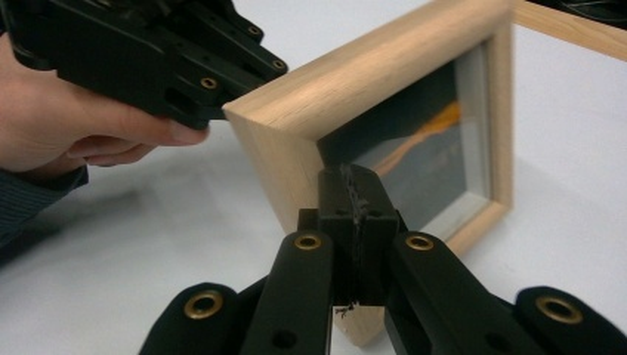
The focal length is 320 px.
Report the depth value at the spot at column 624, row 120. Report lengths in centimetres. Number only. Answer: 23.1
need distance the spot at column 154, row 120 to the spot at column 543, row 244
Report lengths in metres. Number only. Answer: 0.210
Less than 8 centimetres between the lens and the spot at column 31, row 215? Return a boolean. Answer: false
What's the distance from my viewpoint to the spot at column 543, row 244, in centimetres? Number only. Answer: 18.0
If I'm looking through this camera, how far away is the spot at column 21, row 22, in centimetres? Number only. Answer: 10.2
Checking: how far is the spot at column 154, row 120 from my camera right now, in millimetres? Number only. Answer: 131
